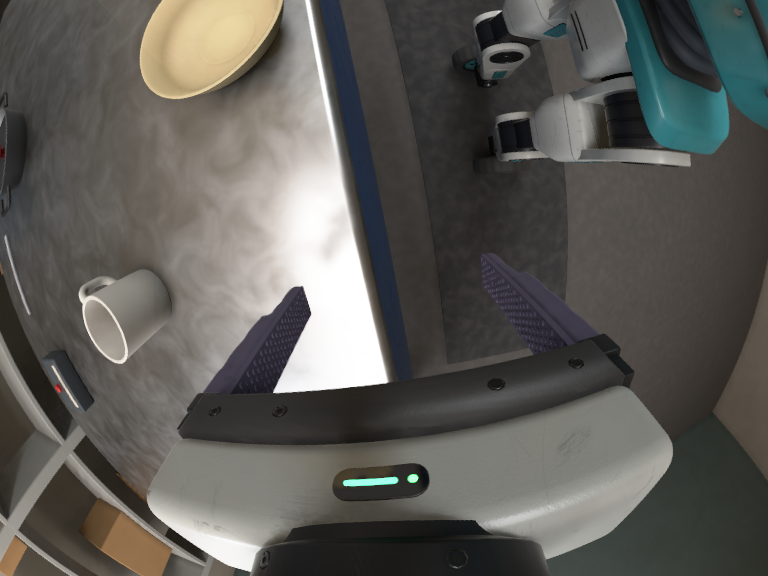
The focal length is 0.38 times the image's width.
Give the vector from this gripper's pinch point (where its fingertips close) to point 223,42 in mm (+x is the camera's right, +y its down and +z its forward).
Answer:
(-158, -230, -31)

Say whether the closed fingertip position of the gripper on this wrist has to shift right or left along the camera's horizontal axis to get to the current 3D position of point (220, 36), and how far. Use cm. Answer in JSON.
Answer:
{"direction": "left", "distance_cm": 16.2}

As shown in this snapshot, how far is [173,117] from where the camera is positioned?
0.21m

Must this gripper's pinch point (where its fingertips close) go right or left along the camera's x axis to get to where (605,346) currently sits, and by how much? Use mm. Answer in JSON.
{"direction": "right", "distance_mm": 70}

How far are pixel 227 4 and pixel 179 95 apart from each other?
117 millimetres

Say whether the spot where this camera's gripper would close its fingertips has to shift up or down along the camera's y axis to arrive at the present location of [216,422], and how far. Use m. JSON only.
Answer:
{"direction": "down", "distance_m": 0.042}

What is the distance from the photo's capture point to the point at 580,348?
0.231ft

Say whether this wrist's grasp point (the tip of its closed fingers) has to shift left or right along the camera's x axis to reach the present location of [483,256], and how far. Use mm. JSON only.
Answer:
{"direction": "right", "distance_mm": 62}

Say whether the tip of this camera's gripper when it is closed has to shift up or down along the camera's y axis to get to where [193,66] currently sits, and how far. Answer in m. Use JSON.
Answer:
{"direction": "up", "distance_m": 0.210}

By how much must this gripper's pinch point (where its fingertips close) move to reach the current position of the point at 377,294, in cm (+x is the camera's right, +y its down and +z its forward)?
(-1.3, 0.8, 7.8)

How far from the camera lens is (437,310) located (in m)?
1.23

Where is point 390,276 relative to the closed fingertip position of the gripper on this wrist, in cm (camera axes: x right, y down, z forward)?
(0.9, -2.5, 48.9)

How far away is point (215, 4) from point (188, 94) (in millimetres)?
122

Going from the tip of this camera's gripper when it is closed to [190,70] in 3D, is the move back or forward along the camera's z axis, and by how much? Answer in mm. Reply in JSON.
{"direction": "back", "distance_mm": 28}

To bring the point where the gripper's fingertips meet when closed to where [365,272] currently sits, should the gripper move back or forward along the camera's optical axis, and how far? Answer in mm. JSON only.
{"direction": "forward", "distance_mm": 63}

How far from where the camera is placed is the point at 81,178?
8.80 inches

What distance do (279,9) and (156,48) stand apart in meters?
0.14

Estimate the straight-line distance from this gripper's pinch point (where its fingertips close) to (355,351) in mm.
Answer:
123

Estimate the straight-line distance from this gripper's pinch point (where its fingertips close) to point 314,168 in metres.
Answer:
0.12

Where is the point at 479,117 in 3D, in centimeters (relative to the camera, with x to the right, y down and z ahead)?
(35.3, -63.0, 91.6)
